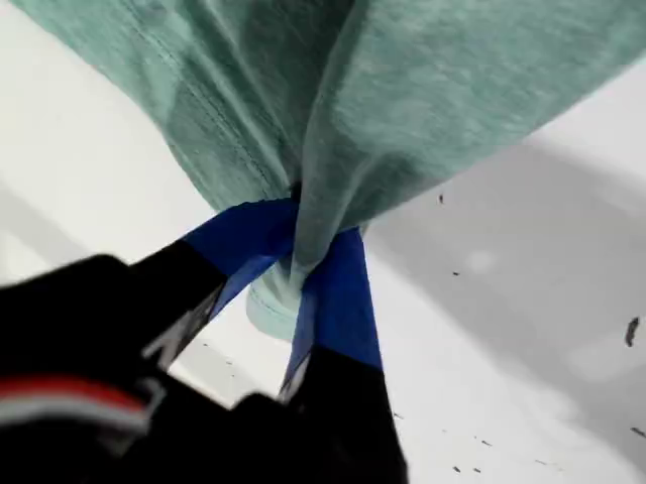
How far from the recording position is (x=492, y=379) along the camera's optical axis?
0.171 m

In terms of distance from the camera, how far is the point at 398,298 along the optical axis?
0.156 metres

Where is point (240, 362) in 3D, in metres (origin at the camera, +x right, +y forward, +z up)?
(-0.034, 0.216, -0.052)

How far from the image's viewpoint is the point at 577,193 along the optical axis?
114 millimetres

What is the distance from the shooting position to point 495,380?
17.1 centimetres

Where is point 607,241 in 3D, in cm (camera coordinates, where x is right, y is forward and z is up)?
(7.0, 12.1, 0.0)

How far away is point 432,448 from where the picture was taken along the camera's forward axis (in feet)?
0.704

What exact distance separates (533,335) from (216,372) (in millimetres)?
140

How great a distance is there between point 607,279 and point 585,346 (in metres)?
0.029

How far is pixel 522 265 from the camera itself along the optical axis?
0.133 meters

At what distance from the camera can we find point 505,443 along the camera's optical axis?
19.6cm

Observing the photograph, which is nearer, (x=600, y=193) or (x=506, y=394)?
(x=600, y=193)

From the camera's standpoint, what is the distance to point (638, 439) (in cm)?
17.3

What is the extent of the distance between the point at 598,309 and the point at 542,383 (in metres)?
0.041

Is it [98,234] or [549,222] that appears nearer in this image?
[549,222]

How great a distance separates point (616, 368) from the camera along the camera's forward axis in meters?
0.151

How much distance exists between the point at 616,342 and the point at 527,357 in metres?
0.025

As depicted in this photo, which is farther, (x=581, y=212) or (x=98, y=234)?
(x=98, y=234)

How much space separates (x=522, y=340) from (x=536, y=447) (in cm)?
6.6

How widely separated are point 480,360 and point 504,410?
3.1cm

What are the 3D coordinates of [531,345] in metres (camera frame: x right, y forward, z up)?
(0.066, 0.154, -0.032)
